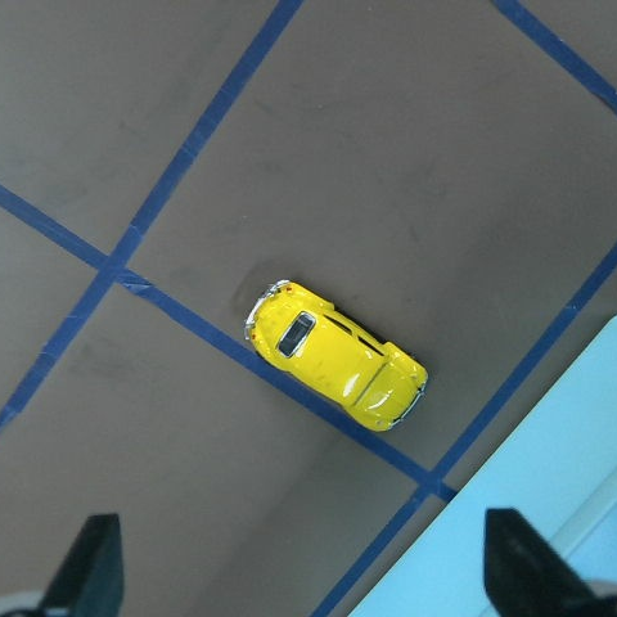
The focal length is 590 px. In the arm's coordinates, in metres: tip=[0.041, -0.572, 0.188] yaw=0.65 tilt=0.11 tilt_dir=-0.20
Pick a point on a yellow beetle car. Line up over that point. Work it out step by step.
Yellow beetle car: at (296, 328)
Spot straight below the gripper: (252, 350)
Gap right in the image ≈ 0.022 m
Gap up in the image ≈ 0.019 m
Image right, in the arm's axes = (cos(yaw), sin(yaw)) = (cos(0.65), sin(0.65)) = (0.796, 0.605)
Image up, in the arm's axes = (-sin(yaw), cos(yaw)) = (-0.605, 0.796)
Move = gap right × image right + gap up × image up = 0.022 × (0.796, 0.605) + 0.019 × (-0.605, 0.796) = (0.006, 0.028) m
New position = tip + move = (0.041, -0.572) + (0.006, 0.028) = (0.047, -0.544) m
Distance to move = √(0.006² + 0.028²) = 0.029 m
Already lined up (within 0.02 m)? 0.029 ≥ 0.02, so no
